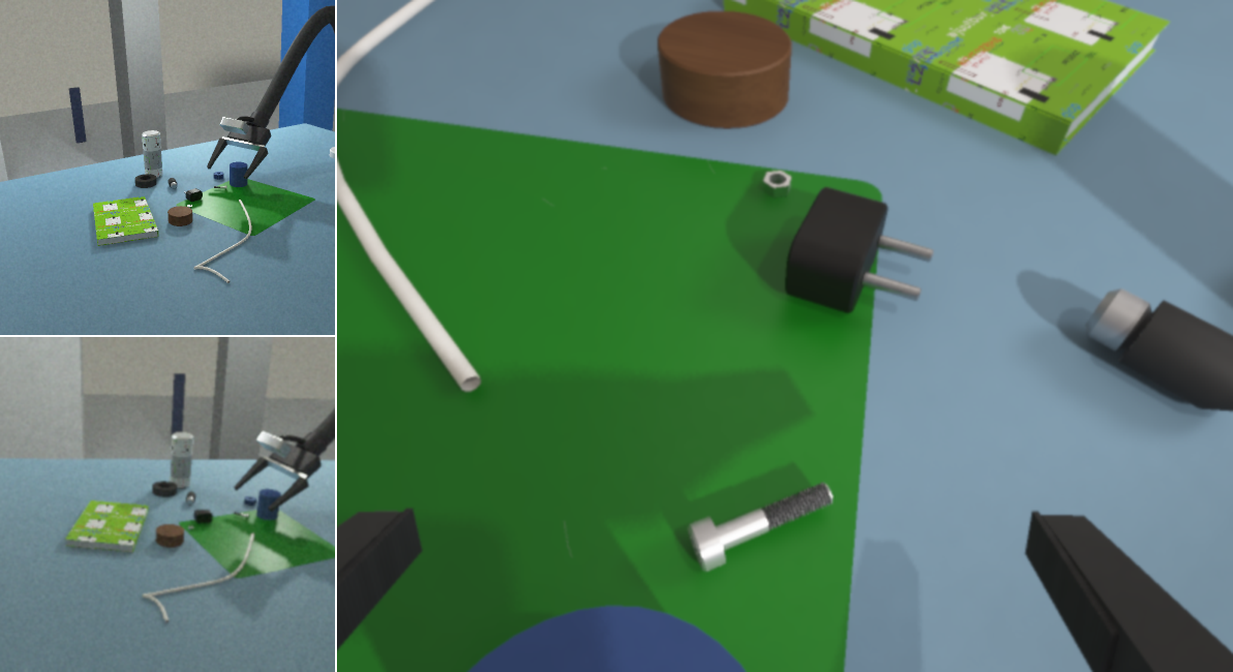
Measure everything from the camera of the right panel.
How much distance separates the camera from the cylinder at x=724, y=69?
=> 24.7 cm
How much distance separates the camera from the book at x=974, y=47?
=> 29.2 cm
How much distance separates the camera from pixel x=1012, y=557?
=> 15.2 cm
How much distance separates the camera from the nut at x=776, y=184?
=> 23.3 cm
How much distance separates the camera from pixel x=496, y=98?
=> 27.0 cm
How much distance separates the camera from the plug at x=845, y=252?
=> 18.4 cm
